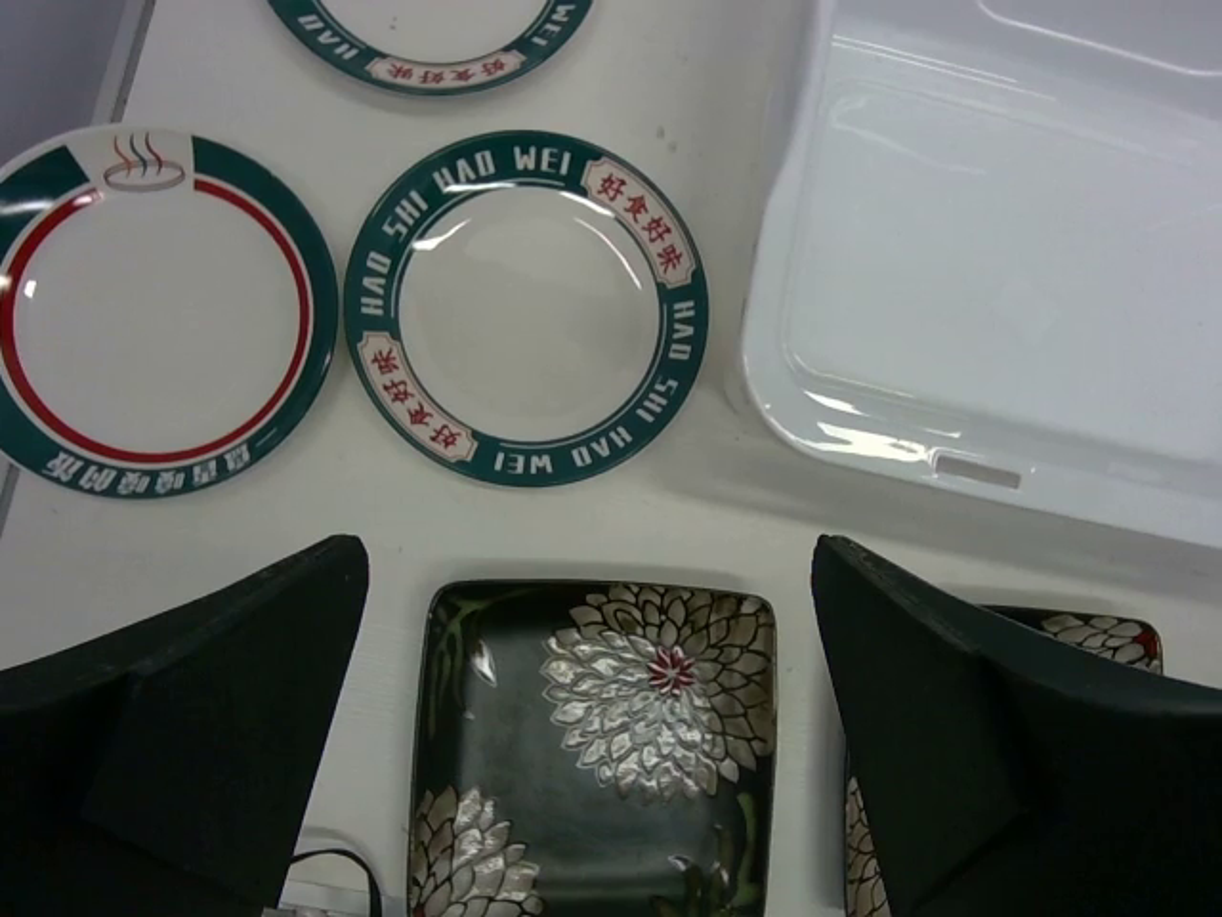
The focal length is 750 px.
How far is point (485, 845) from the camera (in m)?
0.393
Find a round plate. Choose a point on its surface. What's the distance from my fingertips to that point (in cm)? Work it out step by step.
Where the fingertips would meet: at (586, 551), depth ≈ 14.9 cm
Round plate: at (527, 295), depth ≈ 42.3 cm
Ahead = object depth − fingertip depth = 42.3 − 14.9 = 27.4 cm
Right of the fingertips ≈ -4.4 cm
Down from the fingertips ≈ -11.4 cm
Distance = √(ahead² + right² + down²) = √(27.4² + (-4.4)² + (-11.4)²) = 30.0 cm
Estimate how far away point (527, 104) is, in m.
0.432
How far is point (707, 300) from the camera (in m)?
0.419
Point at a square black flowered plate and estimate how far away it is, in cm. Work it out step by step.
Location: (592, 782)
Edges: (417, 748), (772, 748)
Span in pixels = 772 − 417 = 355 px
Real span ≈ 19.0 cm
Distance = focal length × real span ÷ span in pixels = 750 × 19.0 ÷ 355 = 40.1 cm
